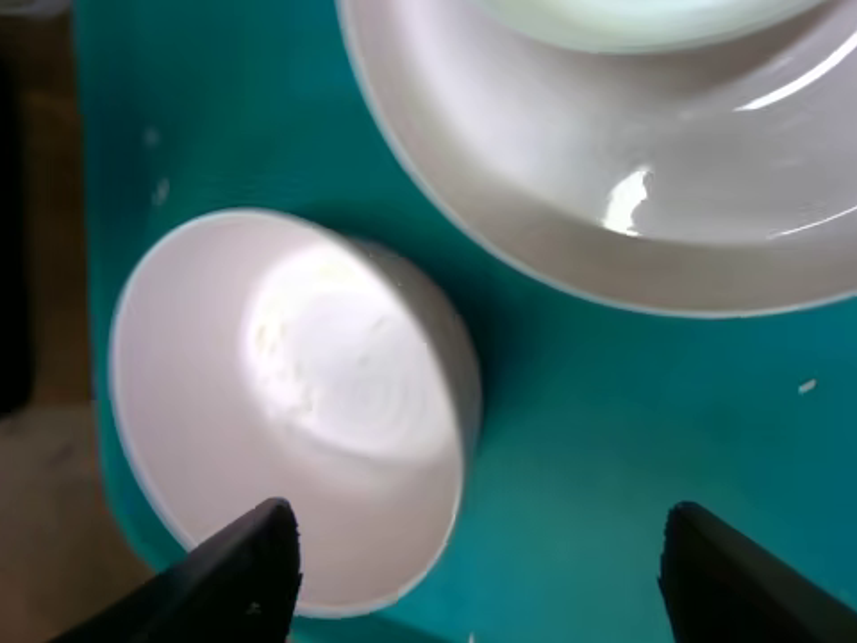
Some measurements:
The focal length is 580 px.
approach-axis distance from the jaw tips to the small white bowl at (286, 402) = 12 cm
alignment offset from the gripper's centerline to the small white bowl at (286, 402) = left by 7 cm, down by 5 cm
